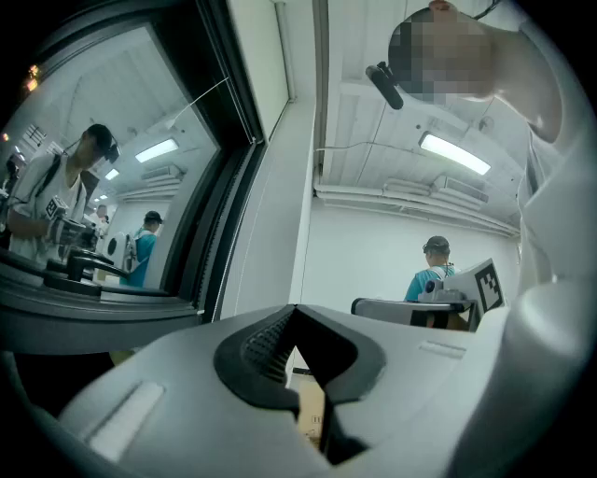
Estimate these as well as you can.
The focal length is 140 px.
Query: I'm trying to figure out if the spot at pixel column 301, row 194 or the spot at pixel column 317, row 169 is closer to the camera. Which?
Result: the spot at pixel column 301, row 194
Query: I'd like the distance from the camera to the spot at pixel column 317, row 287.
Result: 1.94m
Query: Of the two, the spot at pixel column 272, row 305 and the spot at pixel column 392, row 281, which one is farther back?
Result: the spot at pixel column 392, row 281
Query: Of the spot at pixel column 308, row 170 and the spot at pixel column 411, row 147, which has the smaller depth?
Result: the spot at pixel column 308, row 170
